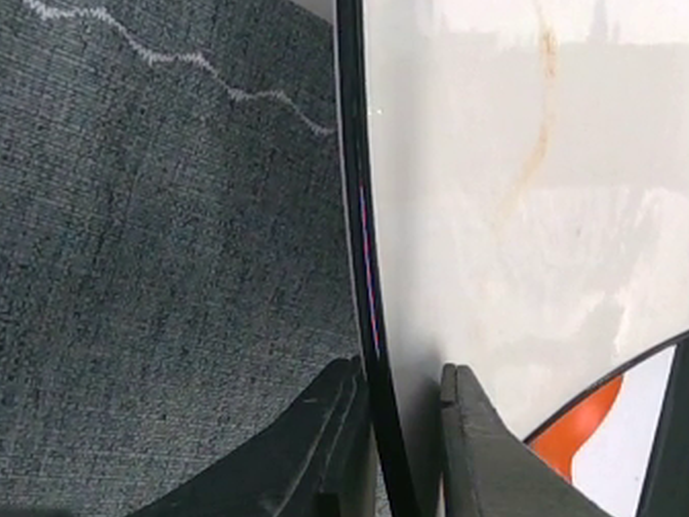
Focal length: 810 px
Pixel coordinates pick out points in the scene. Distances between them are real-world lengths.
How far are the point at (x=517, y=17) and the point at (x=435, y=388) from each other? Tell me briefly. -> About 3.5 inches.
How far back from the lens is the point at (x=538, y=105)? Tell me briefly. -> 7.4 inches.
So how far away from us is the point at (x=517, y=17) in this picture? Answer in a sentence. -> I'd say 7.1 inches.
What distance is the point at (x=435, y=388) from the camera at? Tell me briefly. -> 5.8 inches from the camera.
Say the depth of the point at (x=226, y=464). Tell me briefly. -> Roughly 3.7 inches.
